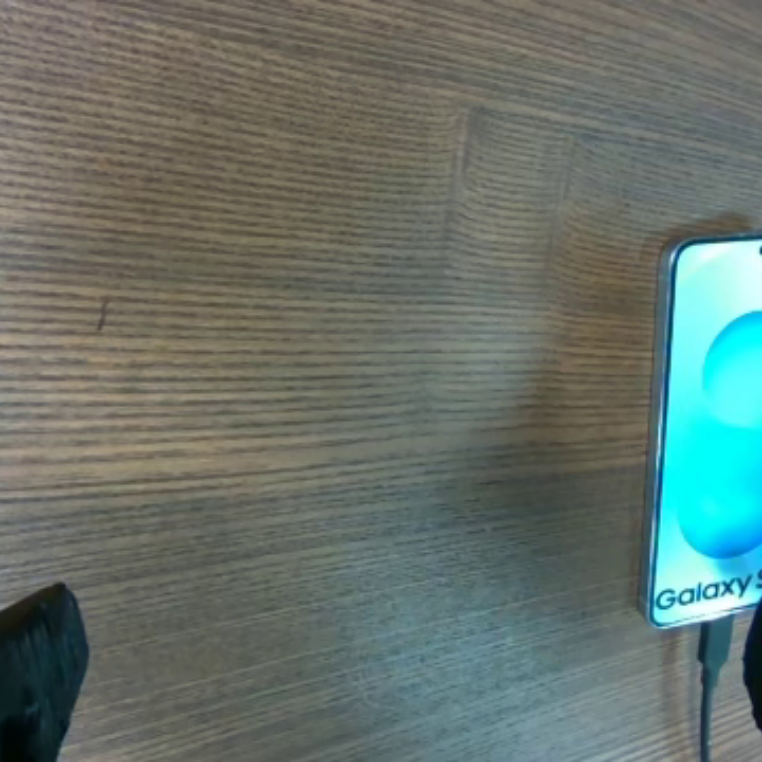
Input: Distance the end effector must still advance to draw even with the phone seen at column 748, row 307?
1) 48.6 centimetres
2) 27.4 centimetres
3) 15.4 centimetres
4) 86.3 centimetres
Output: 3) 15.4 centimetres
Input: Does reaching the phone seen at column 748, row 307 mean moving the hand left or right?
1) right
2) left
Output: 1) right
